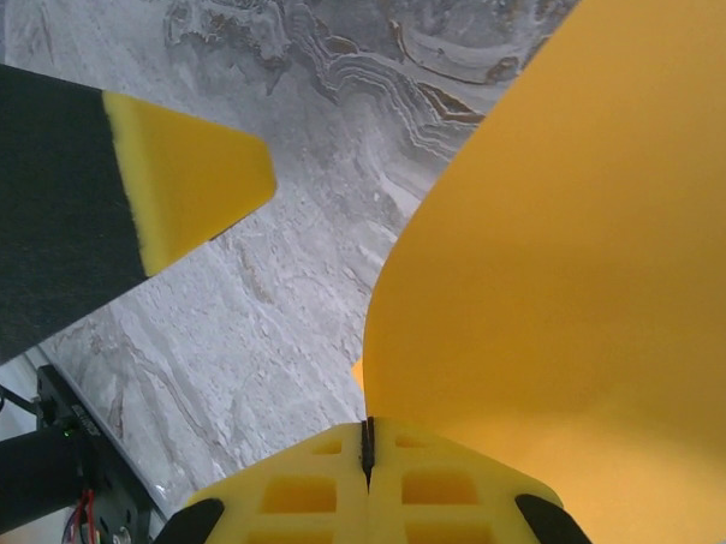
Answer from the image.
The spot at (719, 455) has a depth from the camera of 10.5cm.
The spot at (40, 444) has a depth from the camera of 34.2cm.
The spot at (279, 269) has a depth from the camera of 20.2cm.
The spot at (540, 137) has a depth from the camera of 12.3cm.
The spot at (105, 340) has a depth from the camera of 33.5cm.
